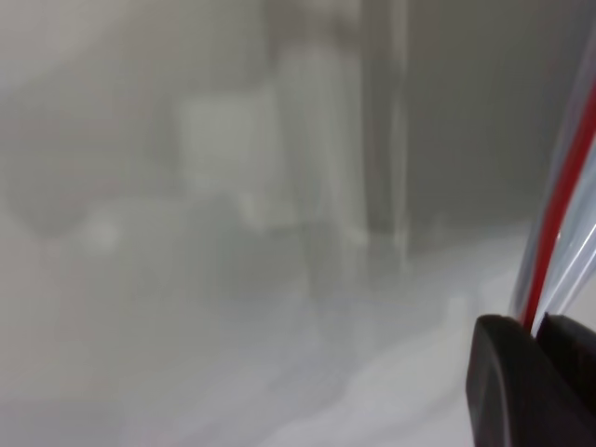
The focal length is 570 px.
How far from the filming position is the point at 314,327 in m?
0.166

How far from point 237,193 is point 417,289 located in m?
0.070

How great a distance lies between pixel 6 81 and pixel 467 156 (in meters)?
0.120

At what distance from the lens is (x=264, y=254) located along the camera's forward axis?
0.498ft

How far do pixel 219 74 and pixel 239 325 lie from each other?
66mm

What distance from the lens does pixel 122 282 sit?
13.6cm

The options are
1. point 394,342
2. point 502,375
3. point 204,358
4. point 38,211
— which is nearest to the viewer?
point 502,375

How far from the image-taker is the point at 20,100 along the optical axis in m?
0.116

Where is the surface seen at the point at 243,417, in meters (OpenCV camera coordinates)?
(-0.017, 0.054, 0.163)

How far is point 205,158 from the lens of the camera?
0.137 meters

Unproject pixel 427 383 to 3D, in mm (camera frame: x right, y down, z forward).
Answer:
(42, 52, 195)

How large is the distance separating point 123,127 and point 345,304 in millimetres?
81

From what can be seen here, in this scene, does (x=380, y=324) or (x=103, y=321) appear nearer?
(x=103, y=321)

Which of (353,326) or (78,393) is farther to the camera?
(353,326)

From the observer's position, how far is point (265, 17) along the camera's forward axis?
134 mm

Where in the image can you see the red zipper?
(559,214)

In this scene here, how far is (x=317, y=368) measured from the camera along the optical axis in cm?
17.1

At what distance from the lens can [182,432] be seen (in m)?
0.156
